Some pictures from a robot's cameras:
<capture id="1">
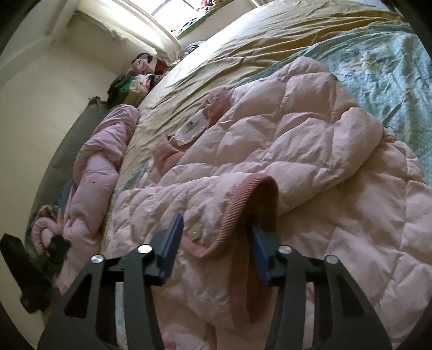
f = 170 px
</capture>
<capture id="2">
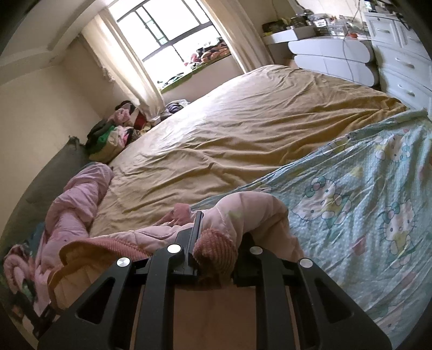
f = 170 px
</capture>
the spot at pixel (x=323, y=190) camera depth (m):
0.266
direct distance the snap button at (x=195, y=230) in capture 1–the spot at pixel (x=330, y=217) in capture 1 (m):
0.120
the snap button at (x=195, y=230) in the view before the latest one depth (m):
0.131
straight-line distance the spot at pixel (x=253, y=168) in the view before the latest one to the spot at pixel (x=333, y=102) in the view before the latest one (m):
0.126
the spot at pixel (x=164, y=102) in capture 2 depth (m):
2.325
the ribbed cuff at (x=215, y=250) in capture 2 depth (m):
0.069
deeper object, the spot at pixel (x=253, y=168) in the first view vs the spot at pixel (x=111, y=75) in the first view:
spot at pixel (x=111, y=75) in the first view
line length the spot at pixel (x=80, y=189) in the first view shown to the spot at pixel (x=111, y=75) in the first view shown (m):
2.508
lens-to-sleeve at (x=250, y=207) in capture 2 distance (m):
0.097
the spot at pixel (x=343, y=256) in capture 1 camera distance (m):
0.094
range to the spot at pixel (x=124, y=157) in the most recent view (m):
1.347
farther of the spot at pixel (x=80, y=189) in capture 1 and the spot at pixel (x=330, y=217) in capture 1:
spot at pixel (x=80, y=189) in capture 1
